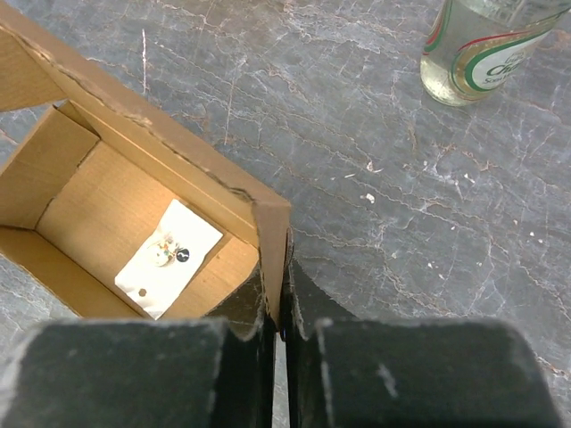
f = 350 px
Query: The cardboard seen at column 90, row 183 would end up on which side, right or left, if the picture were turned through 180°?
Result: right
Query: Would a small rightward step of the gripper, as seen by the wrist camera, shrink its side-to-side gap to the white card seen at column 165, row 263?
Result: no
